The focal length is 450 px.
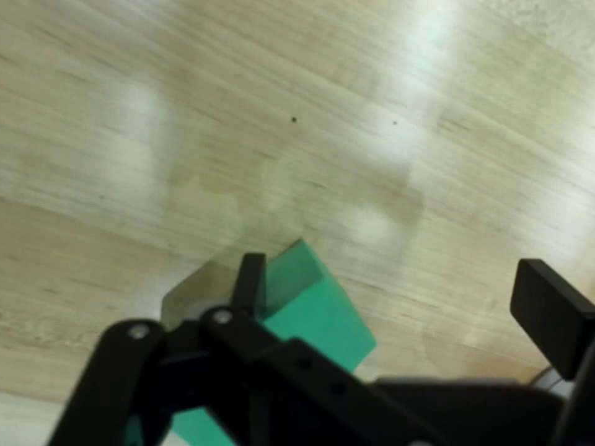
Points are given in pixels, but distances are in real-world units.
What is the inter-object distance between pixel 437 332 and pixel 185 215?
0.13 metres

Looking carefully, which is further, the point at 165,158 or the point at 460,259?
the point at 460,259

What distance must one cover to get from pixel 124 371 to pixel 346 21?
13.3 cm

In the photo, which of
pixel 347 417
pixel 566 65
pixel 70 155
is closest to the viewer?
pixel 347 417

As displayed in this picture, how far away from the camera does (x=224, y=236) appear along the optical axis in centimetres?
17.9

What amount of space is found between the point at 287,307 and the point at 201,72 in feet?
0.28

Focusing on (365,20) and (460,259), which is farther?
(460,259)

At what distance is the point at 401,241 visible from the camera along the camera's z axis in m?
0.20

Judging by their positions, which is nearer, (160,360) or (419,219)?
(160,360)

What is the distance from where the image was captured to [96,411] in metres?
0.08

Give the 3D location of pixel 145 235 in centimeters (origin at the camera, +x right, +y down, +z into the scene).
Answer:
(-5.7, 0.5, 17.3)

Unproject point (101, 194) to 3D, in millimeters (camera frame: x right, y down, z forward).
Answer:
(-70, -10, 165)

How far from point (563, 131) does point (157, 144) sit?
16.7 centimetres

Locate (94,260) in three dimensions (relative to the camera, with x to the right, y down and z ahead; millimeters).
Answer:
(-76, 14, 173)

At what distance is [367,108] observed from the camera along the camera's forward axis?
0.17 meters

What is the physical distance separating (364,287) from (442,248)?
39mm

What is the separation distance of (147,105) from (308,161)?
61 millimetres

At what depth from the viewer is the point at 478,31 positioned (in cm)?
17.1

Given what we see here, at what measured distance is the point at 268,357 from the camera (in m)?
0.09

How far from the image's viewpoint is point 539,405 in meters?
0.09

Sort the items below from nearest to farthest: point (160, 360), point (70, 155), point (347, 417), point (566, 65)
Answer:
point (347, 417) → point (160, 360) → point (70, 155) → point (566, 65)

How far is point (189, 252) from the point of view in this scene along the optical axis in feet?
0.59

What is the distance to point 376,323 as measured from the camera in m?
0.21
